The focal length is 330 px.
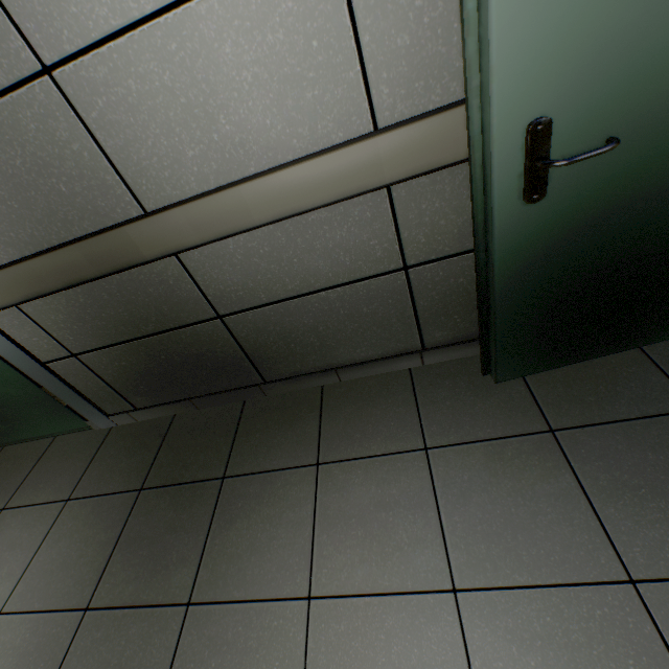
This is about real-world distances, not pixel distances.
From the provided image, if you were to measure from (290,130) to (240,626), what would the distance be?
173 centimetres

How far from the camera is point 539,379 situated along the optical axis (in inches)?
60.1

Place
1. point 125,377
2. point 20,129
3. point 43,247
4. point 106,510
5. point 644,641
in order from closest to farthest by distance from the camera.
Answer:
point 644,641 < point 20,129 < point 43,247 < point 106,510 < point 125,377

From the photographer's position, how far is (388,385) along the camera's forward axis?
1777 millimetres

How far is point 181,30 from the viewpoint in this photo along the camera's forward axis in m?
0.96

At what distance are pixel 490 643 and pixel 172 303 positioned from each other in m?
1.72

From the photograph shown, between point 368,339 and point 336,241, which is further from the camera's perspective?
point 368,339

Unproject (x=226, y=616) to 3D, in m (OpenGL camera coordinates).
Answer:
(-0.40, -1.03, -1.23)

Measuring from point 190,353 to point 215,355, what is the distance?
0.44 ft

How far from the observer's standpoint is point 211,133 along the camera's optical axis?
1.12 metres

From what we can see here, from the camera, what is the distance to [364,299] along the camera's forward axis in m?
1.55

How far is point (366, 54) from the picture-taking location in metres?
0.98

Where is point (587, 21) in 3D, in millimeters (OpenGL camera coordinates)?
(577, 713, -762)

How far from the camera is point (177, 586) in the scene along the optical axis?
53.5 inches

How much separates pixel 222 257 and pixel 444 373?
121cm

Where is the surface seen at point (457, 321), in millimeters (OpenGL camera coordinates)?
(597, 63, -1625)

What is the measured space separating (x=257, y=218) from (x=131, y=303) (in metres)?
0.81

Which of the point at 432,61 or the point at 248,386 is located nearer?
the point at 432,61

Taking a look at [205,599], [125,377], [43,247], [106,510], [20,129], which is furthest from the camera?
[125,377]

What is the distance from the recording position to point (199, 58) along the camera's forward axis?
995mm

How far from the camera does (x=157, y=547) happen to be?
151 centimetres

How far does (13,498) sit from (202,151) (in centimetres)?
240
